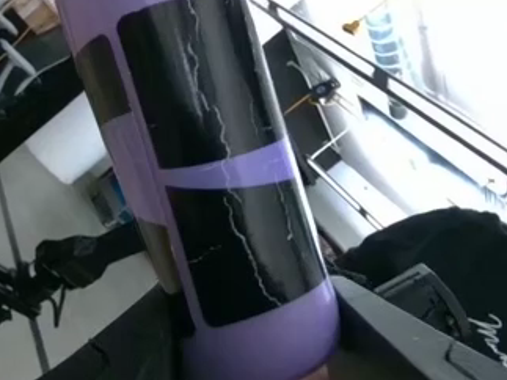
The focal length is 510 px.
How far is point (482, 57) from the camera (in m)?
3.08
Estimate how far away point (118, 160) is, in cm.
9.2
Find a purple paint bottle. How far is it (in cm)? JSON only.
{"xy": [162, 36], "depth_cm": 8.3}
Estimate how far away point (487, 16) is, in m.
2.92
